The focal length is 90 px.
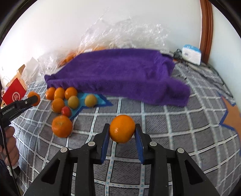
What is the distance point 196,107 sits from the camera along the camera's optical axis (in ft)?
0.459

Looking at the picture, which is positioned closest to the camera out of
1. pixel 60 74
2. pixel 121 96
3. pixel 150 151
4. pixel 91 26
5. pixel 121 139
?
pixel 150 151

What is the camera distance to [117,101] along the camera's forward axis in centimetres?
18.3

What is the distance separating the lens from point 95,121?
0.516 feet

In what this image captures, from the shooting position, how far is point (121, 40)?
1.131ft

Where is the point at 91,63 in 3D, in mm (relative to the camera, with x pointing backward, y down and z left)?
(-314, -148, 117)

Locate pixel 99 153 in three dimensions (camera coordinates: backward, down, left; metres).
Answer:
(-0.065, 0.041, 0.018)

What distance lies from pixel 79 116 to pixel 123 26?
16.75 inches

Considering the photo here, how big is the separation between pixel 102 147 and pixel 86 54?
1.244ft

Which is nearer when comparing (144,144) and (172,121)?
(144,144)

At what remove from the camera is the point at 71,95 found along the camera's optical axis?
7.31 inches

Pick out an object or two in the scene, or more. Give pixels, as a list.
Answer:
- purple towel (120,75)

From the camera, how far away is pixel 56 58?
0.336 meters

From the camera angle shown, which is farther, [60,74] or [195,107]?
[60,74]

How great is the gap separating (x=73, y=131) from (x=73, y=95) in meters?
0.083

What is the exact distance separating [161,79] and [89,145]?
15.7 cm

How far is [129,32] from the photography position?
32.9cm

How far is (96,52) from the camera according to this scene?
1.069ft
